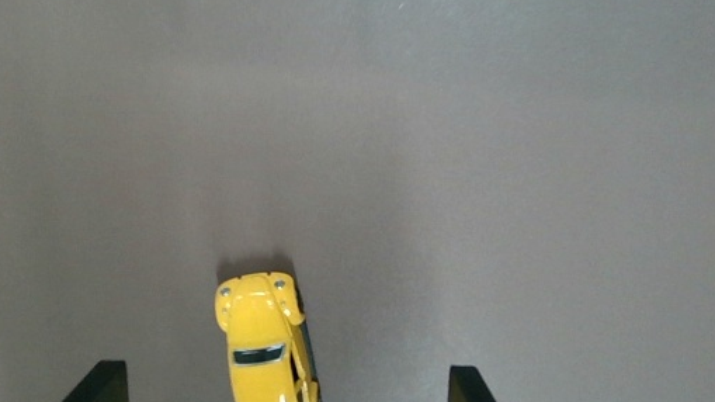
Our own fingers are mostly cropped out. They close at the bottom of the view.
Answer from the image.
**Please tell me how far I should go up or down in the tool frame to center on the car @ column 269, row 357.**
For the arm to point straight at the car @ column 269, row 357, its up/down shift in the gripper frame is 4.2 cm down.

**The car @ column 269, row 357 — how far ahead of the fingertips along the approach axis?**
Along where the gripper points, the separation between its tips and the car @ column 269, row 357 is 13.3 cm.

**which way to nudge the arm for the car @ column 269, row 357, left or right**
To reach the car @ column 269, row 357, the hand has to go left.

